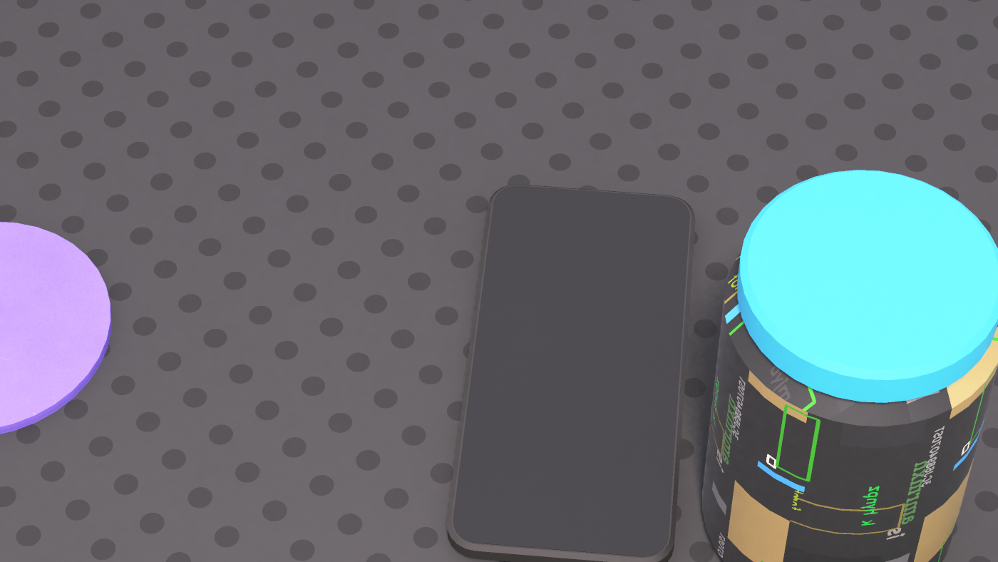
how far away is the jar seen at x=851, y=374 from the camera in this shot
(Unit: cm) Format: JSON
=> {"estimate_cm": 68.5}
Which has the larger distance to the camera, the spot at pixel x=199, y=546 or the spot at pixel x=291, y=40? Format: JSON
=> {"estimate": "spot at pixel x=291, y=40"}
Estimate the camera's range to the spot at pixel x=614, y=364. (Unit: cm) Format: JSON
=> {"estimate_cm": 83.8}
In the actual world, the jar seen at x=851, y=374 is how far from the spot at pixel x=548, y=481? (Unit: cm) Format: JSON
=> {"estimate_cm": 15.4}
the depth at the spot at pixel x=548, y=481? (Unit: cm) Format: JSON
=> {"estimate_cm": 81.0}
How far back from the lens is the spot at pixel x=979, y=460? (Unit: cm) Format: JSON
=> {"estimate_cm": 82.4}
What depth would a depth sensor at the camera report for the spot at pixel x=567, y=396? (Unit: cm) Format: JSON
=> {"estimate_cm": 83.0}
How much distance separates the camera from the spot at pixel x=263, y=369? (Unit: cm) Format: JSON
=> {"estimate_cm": 84.8}
